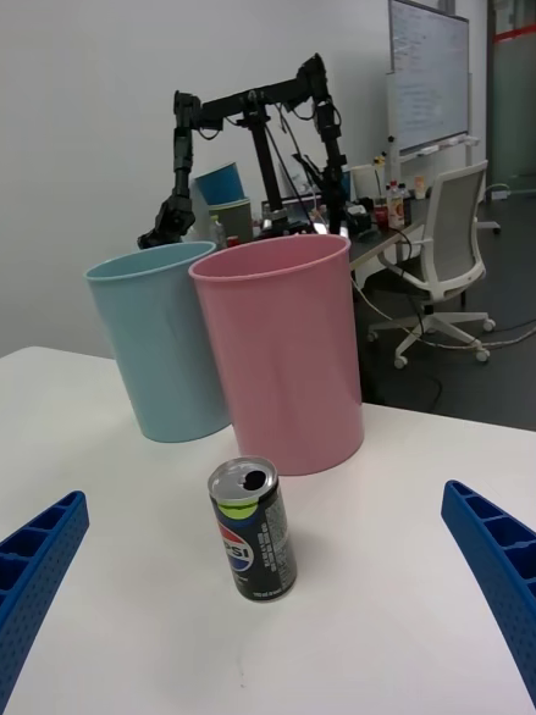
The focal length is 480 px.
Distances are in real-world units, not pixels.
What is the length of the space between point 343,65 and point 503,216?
3143 mm

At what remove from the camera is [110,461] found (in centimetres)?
59.3

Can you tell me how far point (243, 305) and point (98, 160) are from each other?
160.3cm

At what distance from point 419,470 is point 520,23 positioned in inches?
287.25

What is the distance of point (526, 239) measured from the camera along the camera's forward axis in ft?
14.148

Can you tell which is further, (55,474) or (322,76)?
(322,76)

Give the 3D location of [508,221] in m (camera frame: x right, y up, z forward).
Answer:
(2.537, 1.437, 5.068)

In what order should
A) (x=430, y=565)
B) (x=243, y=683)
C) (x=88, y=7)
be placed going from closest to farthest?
(x=243, y=683), (x=430, y=565), (x=88, y=7)

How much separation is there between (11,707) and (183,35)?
232.5 centimetres

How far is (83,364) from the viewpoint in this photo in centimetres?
93.3

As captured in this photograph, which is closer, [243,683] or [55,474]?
[243,683]

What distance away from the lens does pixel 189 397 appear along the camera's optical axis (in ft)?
1.919

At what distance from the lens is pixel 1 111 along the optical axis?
147.1cm

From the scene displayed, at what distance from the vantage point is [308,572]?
0.389m

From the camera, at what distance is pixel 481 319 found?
2.695 metres

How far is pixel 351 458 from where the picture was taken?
519 millimetres

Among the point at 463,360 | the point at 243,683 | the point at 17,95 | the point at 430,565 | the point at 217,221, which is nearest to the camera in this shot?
the point at 243,683

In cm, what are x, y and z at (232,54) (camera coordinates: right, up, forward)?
(-16.6, 142.6, 225.1)

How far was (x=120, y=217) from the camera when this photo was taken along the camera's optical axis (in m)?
1.854

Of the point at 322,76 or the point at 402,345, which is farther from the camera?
the point at 402,345

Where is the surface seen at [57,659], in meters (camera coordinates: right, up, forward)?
(-0.159, -0.229, 0.353)

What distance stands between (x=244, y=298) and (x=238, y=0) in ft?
8.008

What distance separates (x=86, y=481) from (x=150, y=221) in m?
1.600
